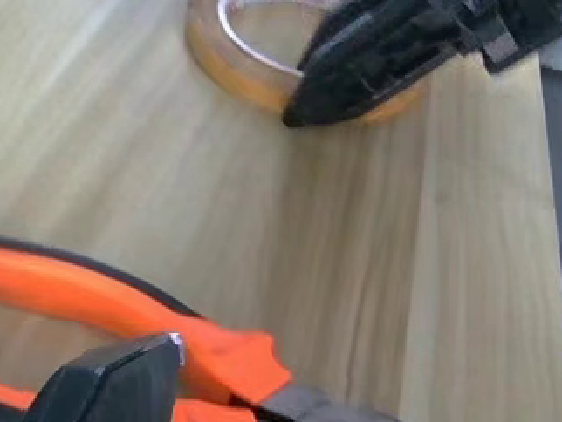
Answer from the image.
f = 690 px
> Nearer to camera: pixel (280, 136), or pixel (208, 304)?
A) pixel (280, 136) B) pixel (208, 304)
B) pixel (208, 304)
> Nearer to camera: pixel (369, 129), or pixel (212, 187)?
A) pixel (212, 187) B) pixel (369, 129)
A) pixel (212, 187)
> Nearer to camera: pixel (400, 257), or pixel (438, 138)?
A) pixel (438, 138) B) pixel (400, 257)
B) pixel (400, 257)
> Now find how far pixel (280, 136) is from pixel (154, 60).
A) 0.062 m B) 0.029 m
A) 0.062 m
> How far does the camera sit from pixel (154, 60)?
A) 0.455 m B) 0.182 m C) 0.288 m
C) 0.288 m
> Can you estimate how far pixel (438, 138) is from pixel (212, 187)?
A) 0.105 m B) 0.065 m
A) 0.105 m
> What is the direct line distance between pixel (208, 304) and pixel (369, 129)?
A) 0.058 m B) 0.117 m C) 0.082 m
B) 0.117 m
